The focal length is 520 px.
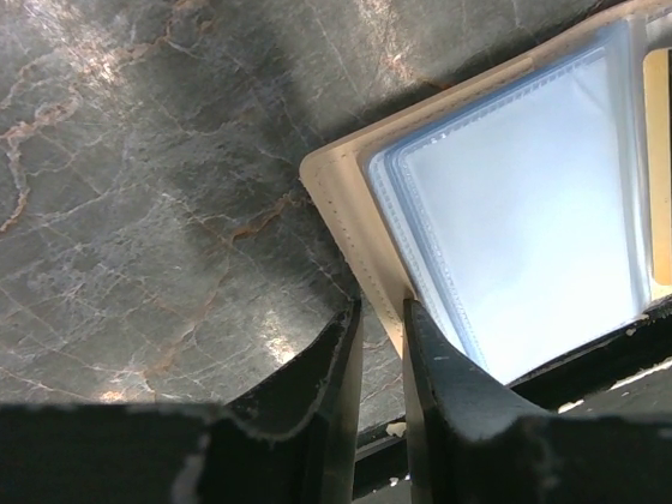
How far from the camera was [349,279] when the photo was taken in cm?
14.5

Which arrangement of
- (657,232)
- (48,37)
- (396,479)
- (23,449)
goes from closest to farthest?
(23,449) → (48,37) → (657,232) → (396,479)

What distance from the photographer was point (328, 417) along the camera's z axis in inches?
2.84

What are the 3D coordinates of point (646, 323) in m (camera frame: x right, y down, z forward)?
(0.124, 0.029, 0.196)

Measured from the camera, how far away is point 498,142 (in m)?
0.122

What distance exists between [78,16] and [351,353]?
0.082 m

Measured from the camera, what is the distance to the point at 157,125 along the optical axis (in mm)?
114

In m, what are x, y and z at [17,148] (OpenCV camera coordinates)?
(-0.064, -0.021, 0.112)

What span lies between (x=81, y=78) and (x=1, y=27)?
14 mm

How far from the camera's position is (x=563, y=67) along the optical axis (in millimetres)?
115

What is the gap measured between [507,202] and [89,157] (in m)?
0.097

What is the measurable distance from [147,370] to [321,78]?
0.093 m

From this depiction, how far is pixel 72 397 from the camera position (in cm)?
15.0

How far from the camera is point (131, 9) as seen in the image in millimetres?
101

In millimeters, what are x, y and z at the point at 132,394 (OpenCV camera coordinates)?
(-57, 40, 153)

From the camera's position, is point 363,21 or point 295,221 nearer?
point 363,21

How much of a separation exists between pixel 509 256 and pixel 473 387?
63 millimetres

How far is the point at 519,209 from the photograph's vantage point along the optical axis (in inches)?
5.17

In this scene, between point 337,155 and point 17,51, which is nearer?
point 17,51

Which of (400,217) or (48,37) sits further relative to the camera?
(400,217)

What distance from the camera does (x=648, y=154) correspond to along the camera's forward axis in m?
0.130

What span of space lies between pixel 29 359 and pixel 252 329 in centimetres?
5.6

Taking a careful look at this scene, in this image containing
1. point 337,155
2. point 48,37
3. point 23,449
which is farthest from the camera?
point 337,155
